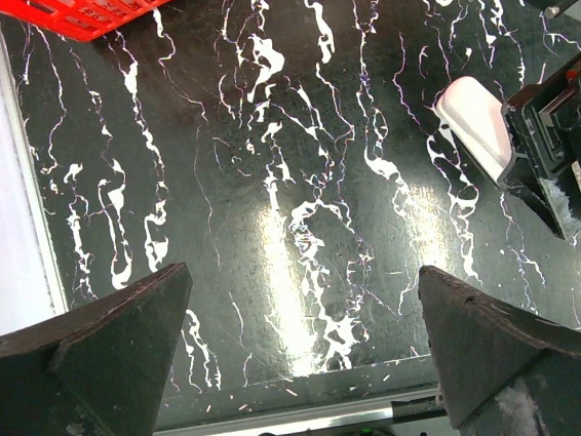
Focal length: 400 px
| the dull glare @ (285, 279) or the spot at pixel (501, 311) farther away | the dull glare @ (285, 279) |
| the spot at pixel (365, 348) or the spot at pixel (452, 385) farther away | the spot at pixel (365, 348) |
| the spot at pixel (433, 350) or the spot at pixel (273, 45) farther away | the spot at pixel (273, 45) |
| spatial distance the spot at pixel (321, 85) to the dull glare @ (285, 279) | 18 cm |
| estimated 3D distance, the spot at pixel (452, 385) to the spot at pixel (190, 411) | 35 cm |
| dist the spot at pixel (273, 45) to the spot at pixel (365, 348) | 28 cm |
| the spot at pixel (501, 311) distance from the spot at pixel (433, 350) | 4 cm |
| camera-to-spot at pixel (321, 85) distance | 35 cm |
